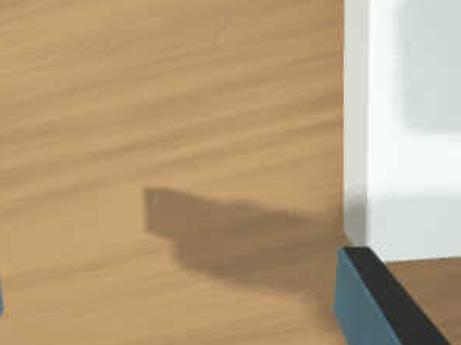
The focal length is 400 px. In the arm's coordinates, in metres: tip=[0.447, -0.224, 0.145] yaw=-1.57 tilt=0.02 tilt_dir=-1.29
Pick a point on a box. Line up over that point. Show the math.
Box: pixel (438, 81)
Where the gripper would land: (182, 186)
Gap right in the image ~ 0.073 m
Gap up in the image ~ 0.039 m
Image right, in the arm's axes = (cos(yaw), sin(yaw)) = (cos(-1.57), sin(-1.57)) = (0.001, -1.000)
Image up, in the arm's axes = (-sin(yaw), cos(yaw)) = (1.000, 0.001)
Move = gap right * image right + gap up * image up = 0.073 * (0.001, -1.000) + 0.039 * (1.000, 0.001) = (0.039, -0.073) m
New position = tip + move = (0.447, -0.224) + (0.039, -0.073) = (0.486, -0.297) m
Distance to move = sqrt(0.039**2 + (-0.073)**2) = 0.083 m
Lined up before the move (within 0.02 m)? 0.083 >= 0.02, so no
